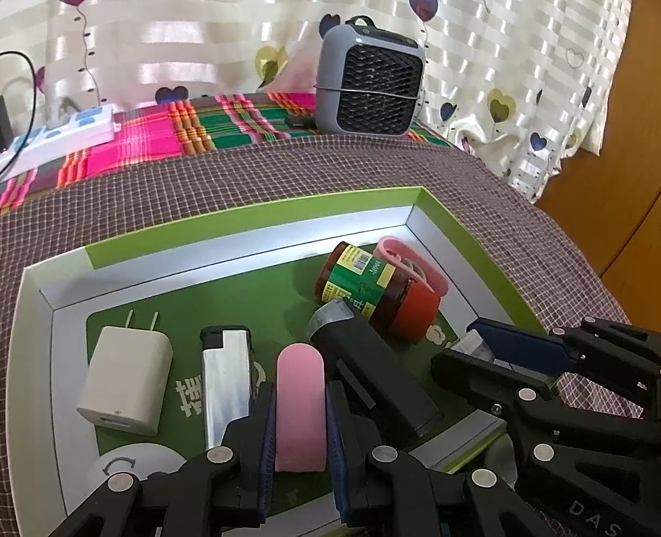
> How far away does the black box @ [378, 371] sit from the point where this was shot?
11.7 cm
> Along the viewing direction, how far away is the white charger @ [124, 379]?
9.8 cm
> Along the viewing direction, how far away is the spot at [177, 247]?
15.1 cm
